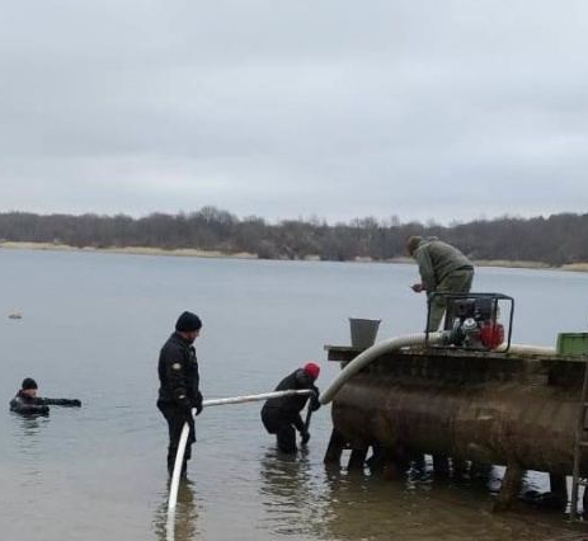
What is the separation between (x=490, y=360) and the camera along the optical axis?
37.9 ft

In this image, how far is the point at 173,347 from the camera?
1236 cm

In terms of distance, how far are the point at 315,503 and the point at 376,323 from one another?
321cm

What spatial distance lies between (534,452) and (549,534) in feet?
2.77

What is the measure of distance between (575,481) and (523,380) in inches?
55.9

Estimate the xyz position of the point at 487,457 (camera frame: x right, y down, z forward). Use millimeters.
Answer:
(2169, 2107, 11296)

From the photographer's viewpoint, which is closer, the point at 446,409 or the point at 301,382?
the point at 446,409

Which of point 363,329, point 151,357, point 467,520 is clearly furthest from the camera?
point 151,357

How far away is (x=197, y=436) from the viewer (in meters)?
17.6

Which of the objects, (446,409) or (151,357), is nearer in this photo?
(446,409)

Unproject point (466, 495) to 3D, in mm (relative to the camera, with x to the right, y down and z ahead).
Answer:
(2167, 2828, 12571)

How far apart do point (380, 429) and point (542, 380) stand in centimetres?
285

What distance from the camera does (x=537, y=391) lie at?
1084cm

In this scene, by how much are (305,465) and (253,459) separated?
3.26 ft

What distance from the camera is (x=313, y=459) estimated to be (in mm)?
15465

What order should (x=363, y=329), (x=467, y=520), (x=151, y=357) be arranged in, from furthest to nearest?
(x=151, y=357), (x=363, y=329), (x=467, y=520)

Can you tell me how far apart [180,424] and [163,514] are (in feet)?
4.24

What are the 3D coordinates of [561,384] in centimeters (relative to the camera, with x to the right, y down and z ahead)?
(282, 120, 1064)

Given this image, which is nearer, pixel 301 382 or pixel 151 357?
pixel 301 382

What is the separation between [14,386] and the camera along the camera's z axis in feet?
83.8

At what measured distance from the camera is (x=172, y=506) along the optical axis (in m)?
10.4

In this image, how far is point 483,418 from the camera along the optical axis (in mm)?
11254

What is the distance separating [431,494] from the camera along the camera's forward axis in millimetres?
12635
